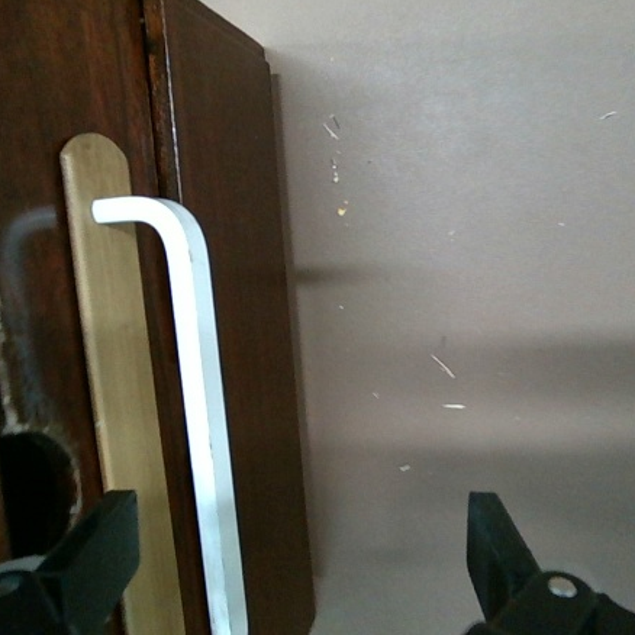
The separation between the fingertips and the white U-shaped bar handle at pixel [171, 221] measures 92 mm.
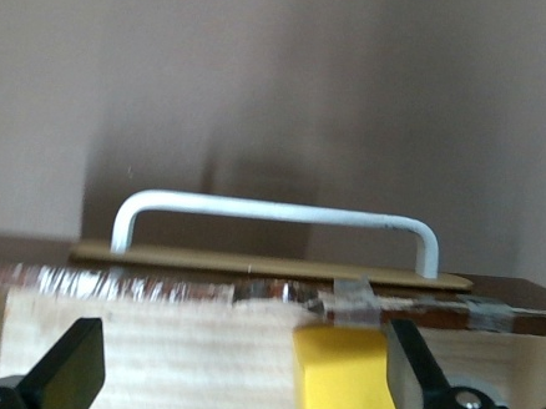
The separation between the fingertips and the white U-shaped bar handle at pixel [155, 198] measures 106 mm.
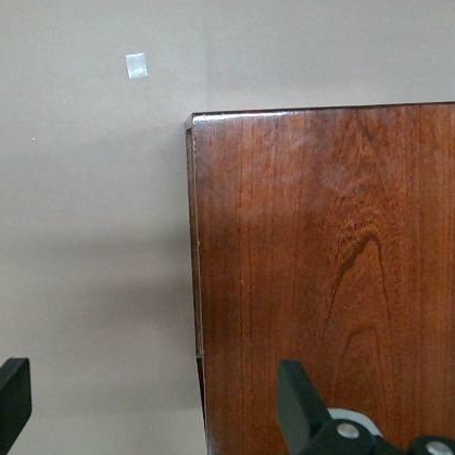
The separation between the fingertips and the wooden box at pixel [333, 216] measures 261 mm.
